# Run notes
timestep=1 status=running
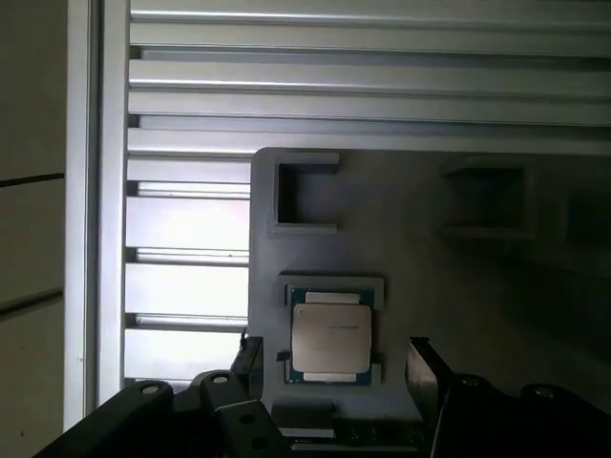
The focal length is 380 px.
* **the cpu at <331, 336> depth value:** 20.2 centimeters
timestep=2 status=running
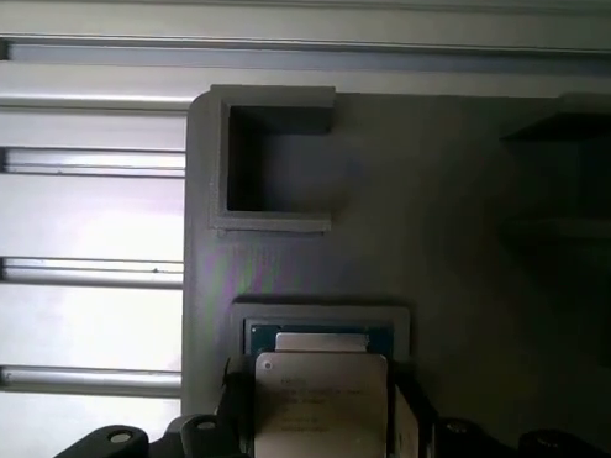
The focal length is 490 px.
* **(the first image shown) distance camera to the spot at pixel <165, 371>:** 22.6 centimeters
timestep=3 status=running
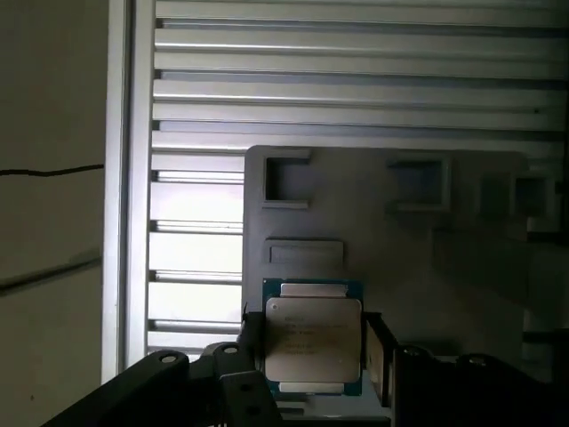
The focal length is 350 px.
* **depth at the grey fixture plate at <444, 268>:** 26.7 centimeters
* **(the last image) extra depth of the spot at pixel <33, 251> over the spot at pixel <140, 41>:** 85.6 centimeters
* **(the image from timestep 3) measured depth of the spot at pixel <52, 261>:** 113.0 centimeters
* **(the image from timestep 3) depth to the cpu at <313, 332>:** 15.5 centimeters
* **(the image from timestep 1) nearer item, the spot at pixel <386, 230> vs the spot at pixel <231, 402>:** the spot at pixel <231, 402>
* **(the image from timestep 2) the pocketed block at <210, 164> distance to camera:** 13.0 centimeters
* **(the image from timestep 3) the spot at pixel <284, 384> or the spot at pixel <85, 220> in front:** the spot at pixel <284, 384>
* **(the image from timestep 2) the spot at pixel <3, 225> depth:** 17.0 centimeters
